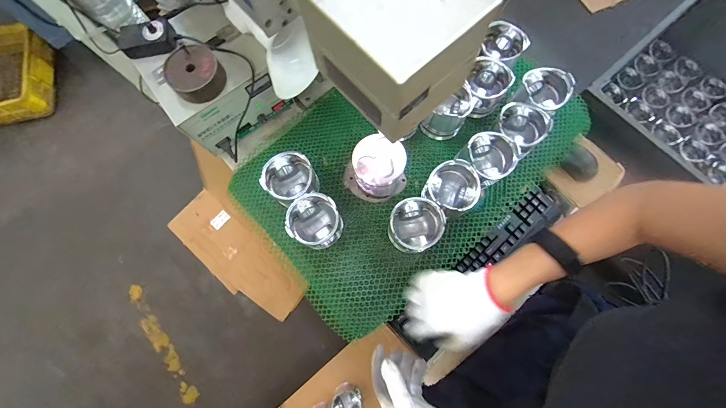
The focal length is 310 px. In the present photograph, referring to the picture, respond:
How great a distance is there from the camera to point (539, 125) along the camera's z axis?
61.2 centimetres

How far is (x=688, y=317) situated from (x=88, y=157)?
2.157 meters

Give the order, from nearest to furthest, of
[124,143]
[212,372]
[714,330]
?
[714,330] < [212,372] < [124,143]

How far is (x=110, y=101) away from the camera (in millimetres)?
1689

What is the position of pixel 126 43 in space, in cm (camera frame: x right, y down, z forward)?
(-41.9, -28.4, 55.6)

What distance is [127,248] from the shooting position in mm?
1483

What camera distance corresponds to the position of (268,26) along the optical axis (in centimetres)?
33.3

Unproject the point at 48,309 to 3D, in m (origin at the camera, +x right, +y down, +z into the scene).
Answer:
(-1.349, 0.452, 1.349)

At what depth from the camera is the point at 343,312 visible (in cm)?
57.9

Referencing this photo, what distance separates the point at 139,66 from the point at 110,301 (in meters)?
1.281

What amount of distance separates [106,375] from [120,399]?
116 millimetres

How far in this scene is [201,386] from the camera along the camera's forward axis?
1.260 meters

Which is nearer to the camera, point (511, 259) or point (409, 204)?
point (511, 259)

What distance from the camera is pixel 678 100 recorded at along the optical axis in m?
1.173

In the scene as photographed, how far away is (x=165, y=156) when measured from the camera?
172.8cm

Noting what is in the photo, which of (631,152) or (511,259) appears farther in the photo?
(631,152)

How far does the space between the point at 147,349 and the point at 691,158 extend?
2301 millimetres

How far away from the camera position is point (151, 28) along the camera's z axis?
0.547 m

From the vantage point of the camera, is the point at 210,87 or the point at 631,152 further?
the point at 631,152

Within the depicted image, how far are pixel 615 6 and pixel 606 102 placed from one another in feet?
5.232

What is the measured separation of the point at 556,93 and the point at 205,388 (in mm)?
1536

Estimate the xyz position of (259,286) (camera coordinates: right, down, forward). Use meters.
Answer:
(-0.447, 0.354, 1.355)

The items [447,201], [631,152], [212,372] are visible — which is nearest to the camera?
[447,201]
